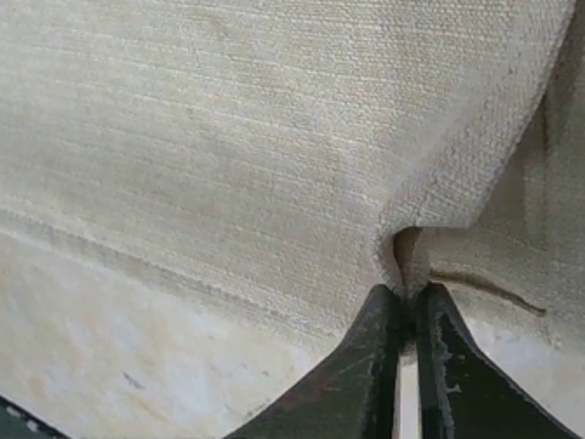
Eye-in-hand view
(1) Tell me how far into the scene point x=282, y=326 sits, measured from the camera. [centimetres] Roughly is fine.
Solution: Estimated at 22 centimetres.
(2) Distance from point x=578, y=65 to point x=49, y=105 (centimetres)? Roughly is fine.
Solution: roughly 17 centimetres
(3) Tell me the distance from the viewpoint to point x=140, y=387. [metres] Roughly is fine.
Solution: Estimated at 0.31 metres.
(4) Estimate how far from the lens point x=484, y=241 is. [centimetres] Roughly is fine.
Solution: Approximately 15 centimetres.
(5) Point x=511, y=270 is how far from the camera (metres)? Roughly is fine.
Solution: 0.15 metres or so.
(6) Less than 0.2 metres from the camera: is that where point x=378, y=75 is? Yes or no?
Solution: Yes
